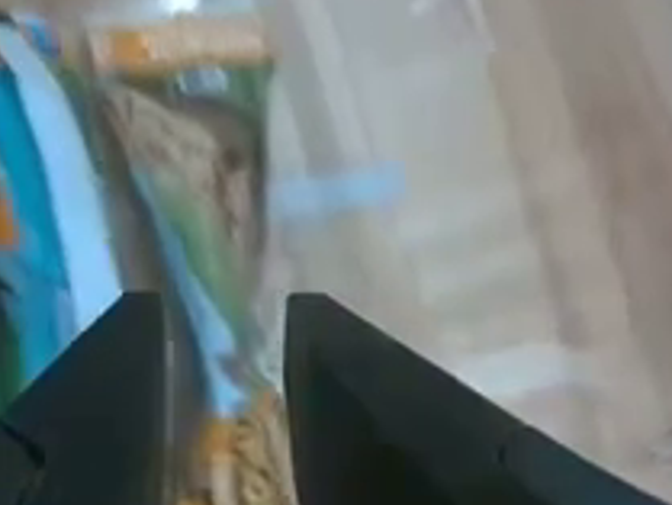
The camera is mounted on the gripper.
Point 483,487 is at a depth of seven centimetres.
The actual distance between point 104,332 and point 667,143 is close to twenty-three centimetres.
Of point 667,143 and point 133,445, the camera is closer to point 133,445.
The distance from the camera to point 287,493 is twenty-four centimetres.
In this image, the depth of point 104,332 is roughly nine centimetres.
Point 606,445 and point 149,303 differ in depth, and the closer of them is point 149,303.
